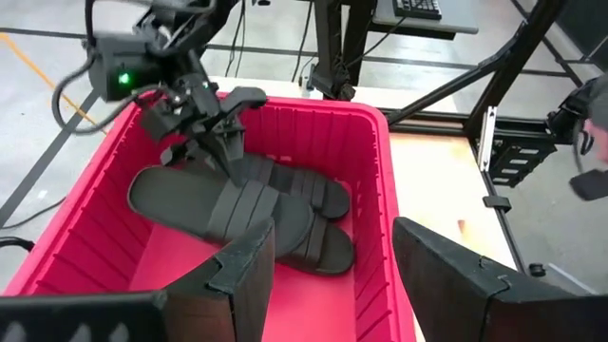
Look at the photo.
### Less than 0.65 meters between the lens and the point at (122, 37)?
Yes

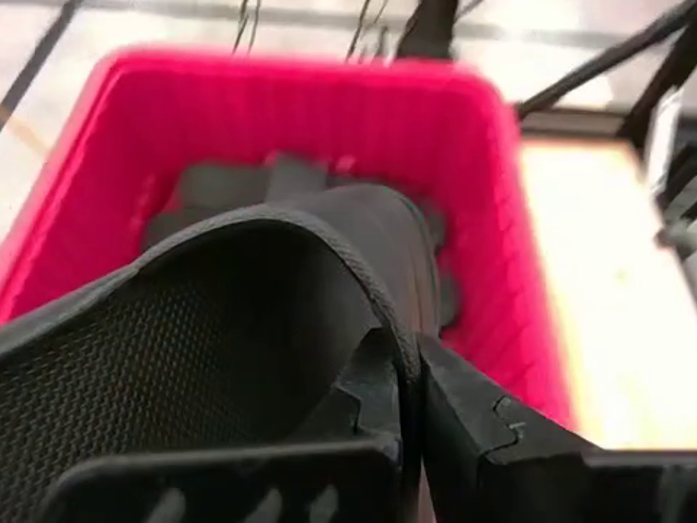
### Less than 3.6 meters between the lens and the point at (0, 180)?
Yes

